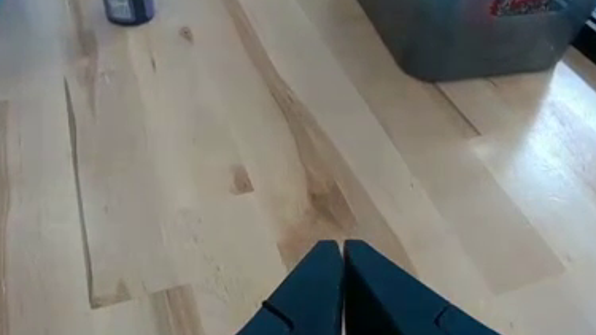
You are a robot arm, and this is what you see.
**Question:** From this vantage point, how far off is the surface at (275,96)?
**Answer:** Approximately 33.0 cm.

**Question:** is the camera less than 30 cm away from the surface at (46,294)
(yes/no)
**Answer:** Yes.

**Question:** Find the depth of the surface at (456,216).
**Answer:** Approximately 27.2 cm.

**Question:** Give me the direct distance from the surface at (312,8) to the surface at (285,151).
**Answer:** Approximately 15.8 cm.

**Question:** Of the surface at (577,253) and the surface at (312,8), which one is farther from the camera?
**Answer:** The surface at (312,8).

